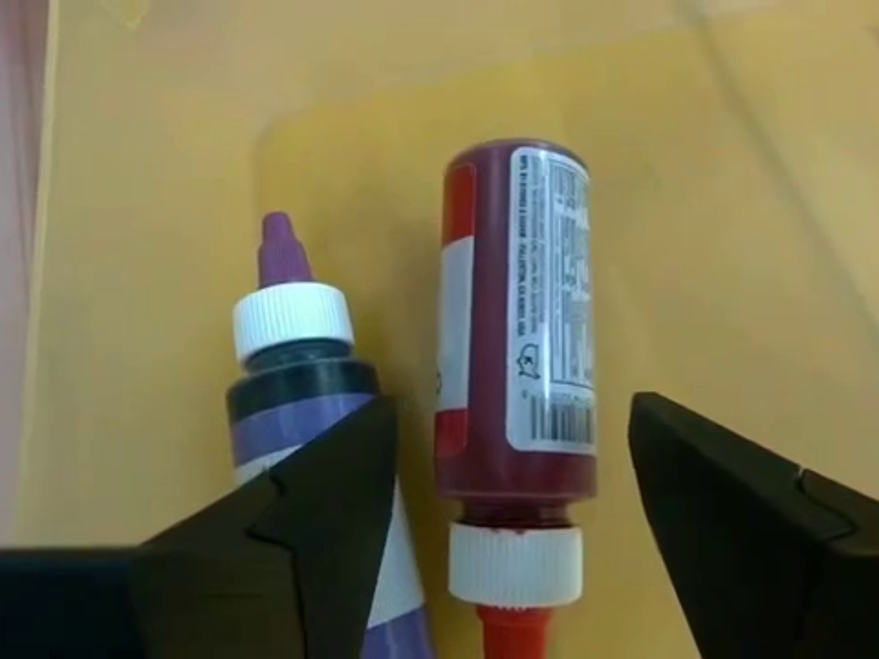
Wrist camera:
[request] Numbering the items starting from the image's right edge, which gets number 1, the purple bottle at (303, 374) or the red bottle at (517, 359)?
[reply] The red bottle
[request] If the purple bottle at (303, 374) and the red bottle at (517, 359) were packed into a tray keeping their left-to-right order from the photo, which end would the purple bottle at (303, 374) go in, right or left?
[reply] Left
